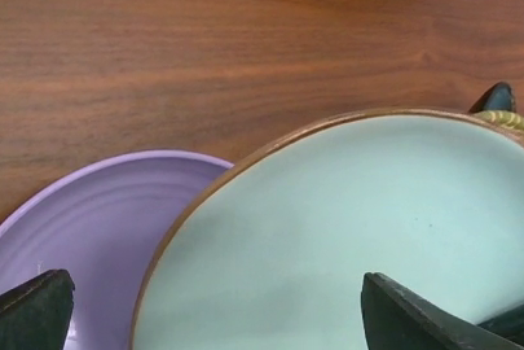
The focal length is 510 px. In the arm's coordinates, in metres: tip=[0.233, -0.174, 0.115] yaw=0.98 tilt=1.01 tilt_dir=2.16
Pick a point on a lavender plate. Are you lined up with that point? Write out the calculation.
Lavender plate: at (96, 224)
Spot straight below the gripper: (166, 274)
Error right in the picture ≈ -0.007 m
Error up in the picture ≈ 0.018 m
Picture right, in the arm's axes = (cos(yaw), sin(yaw)) = (cos(0.98), sin(0.98)) = (0.557, 0.830)
Picture up, in the arm's axes = (-sin(yaw), cos(yaw)) = (-0.830, 0.557)
Move = error right × picture right + error up × picture up = -0.007 × (0.557, 0.830) + 0.018 × (-0.830, 0.557) = (-0.019, 0.004) m
Goal = tip + move = (0.233, -0.174) + (-0.019, 0.004) = (0.214, -0.170) m
Length of the move = √((-0.019)² + 0.004²) = 0.019 m
Lined up (within 0.02 m)? 0.019 < 0.02, so yes
